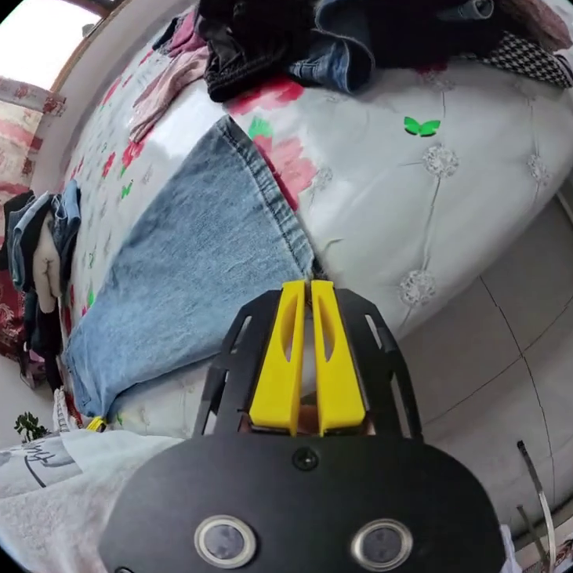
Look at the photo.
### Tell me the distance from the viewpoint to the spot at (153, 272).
32.4 cm

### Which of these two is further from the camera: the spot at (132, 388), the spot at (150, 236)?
the spot at (132, 388)

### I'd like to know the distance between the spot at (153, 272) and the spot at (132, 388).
28.3 cm

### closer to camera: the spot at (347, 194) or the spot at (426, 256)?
the spot at (426, 256)

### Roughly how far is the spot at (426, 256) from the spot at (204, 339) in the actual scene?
27.1 cm

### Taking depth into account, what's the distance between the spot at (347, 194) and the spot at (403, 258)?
8.6 cm

